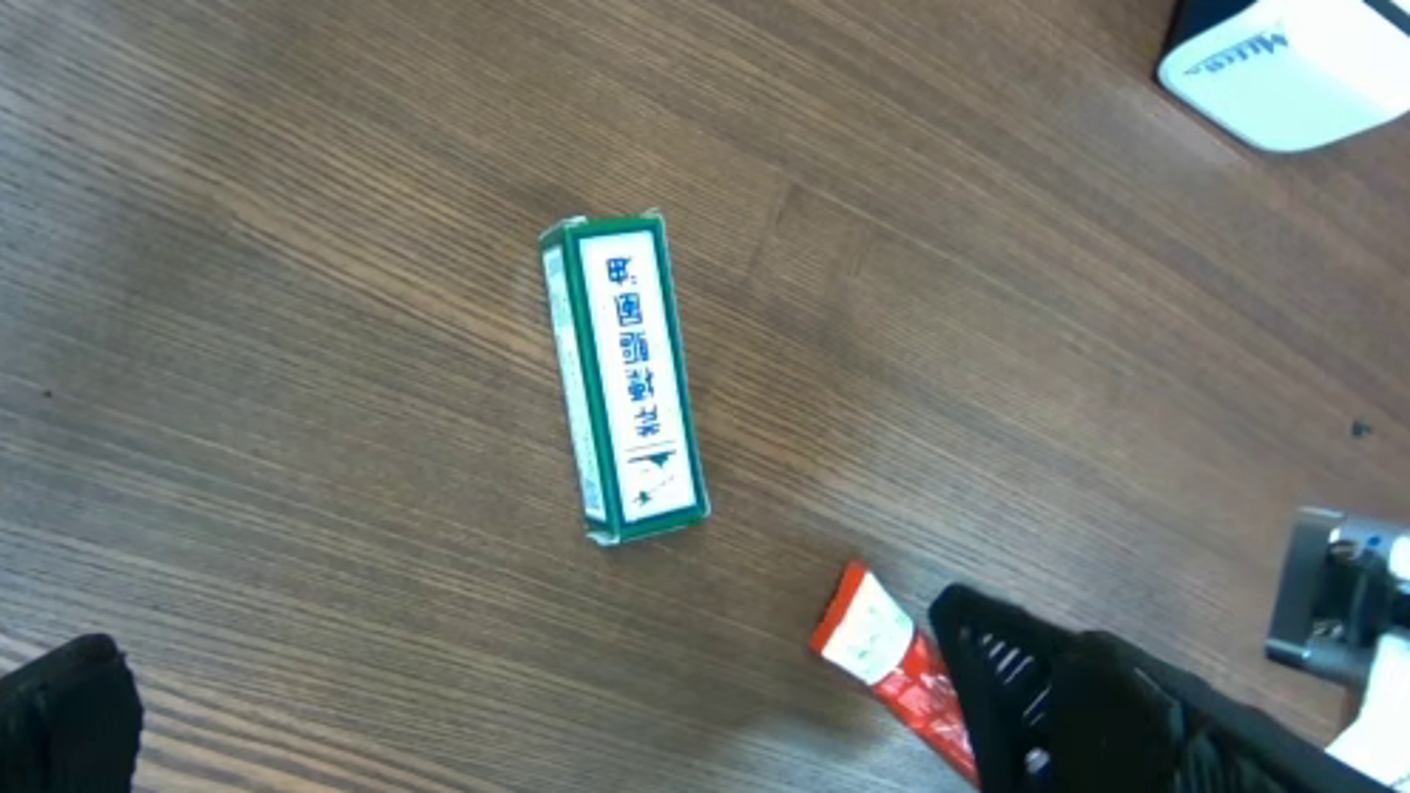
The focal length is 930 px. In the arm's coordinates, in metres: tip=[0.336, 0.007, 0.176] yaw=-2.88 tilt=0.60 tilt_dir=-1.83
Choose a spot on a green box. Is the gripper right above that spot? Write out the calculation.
Green box: at (606, 260)
Spot straight below the gripper: (389, 503)
Offset right in the image: about 0.058 m
Offset up in the image: about 0.073 m
Image right, in the arm's axes = (cos(yaw), sin(yaw)) = (cos(-2.88), sin(-2.88)) = (-0.966, -0.259)
Image up, in the arm's axes = (-sin(yaw), cos(yaw)) = (0.259, -0.966)
Move = offset right * image right + offset up * image up = 0.058 * (-0.966, -0.259) + 0.073 * (0.259, -0.966) = (-0.037, -0.086) m
Goal = tip + move = (0.336, 0.007) + (-0.037, -0.086) = (0.299, -0.079) m
Length of the move = sqrt((-0.037)^2 + (-0.086)^2) = 0.094 m
Lined up (within 0.02 m)? 0.094 >= 0.02, so no
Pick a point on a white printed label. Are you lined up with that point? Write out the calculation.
White printed label: at (632, 328)
Spot straight below the gripper: (389, 503)
Offset right in the image: about 0.066 m
Offset up in the image: about 0.053 m
Image right, in the arm's axes = (cos(yaw), sin(yaw)) = (cos(-2.88), sin(-2.88)) = (-0.966, -0.259)
Image up, in the arm's axes = (-sin(yaw), cos(yaw)) = (0.259, -0.966)
Move = offset right * image right + offset up * image up = 0.066 * (-0.966, -0.259) + 0.053 * (0.259, -0.966) = (-0.050, -0.068) m
Goal = tip + move = (0.336, 0.007) + (-0.050, -0.068) = (0.286, -0.061) m
Length of the move = sqrt((-0.050)^2 + (-0.068)^2) = 0.084 m
Lined up (within 0.02 m)? 0.084 >= 0.02, so no
